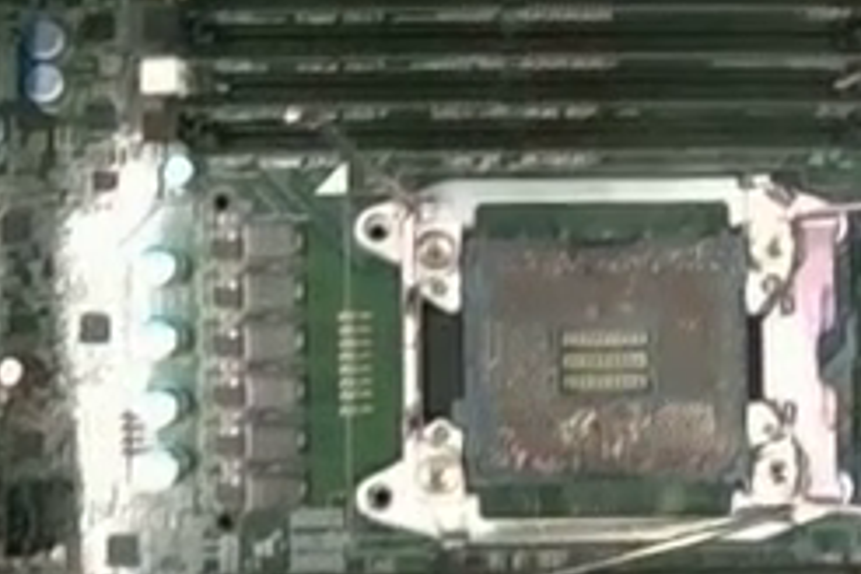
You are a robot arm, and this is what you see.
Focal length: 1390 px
Q: Camera stays still; the open socket @ (x=607, y=358) moves. Right or left to be horizontally centred?
A: left
Q: Robot gripper fingers open to 20 cm: is the open socket @ (x=607, y=358) too wide to fit between them? Reply YES or NO.
A: NO.
